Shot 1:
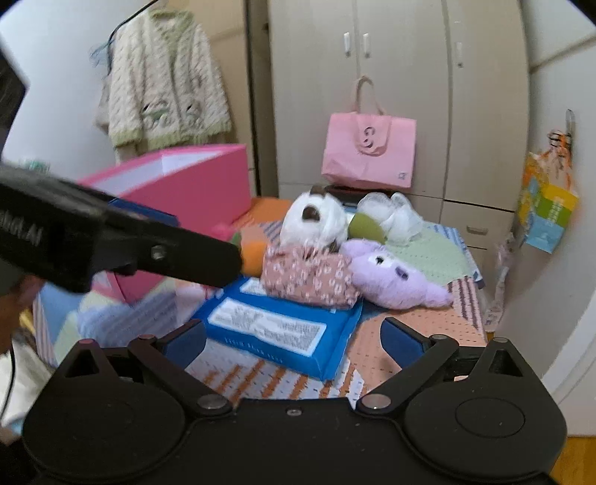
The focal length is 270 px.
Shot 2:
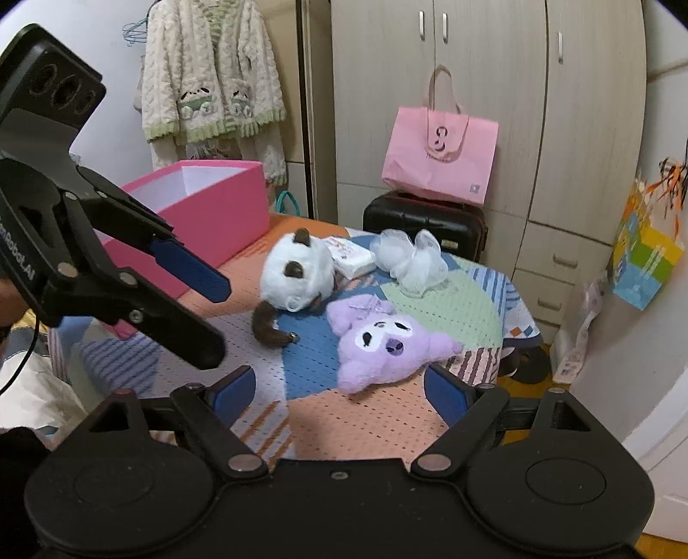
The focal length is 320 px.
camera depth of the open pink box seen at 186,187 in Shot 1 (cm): 29.7
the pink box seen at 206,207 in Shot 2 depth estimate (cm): 35.1
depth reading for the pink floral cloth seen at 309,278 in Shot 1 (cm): 20.9
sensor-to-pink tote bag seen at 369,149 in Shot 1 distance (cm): 87.4
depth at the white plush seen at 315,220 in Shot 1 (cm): 28.1
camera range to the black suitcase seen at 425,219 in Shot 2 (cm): 84.7
